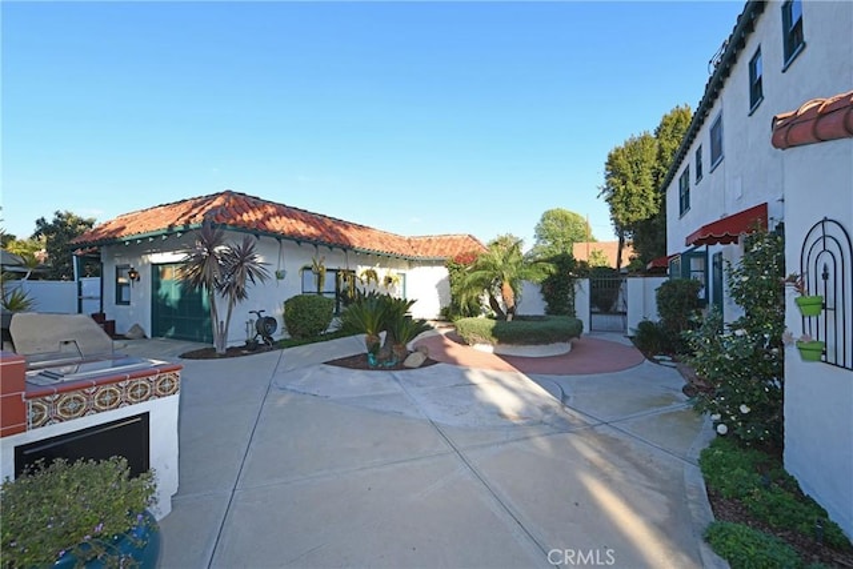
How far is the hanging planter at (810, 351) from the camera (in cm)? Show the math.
Opposite edges: (796, 347), (824, 347)
Real size ≈ 21.6 cm
Size in pixels = 824 - 796 = 28 px
Focal length ≈ 380 px
Depth = focal length · real size / size in pixels = 380 · 21.6 / 28 = 293.1 cm
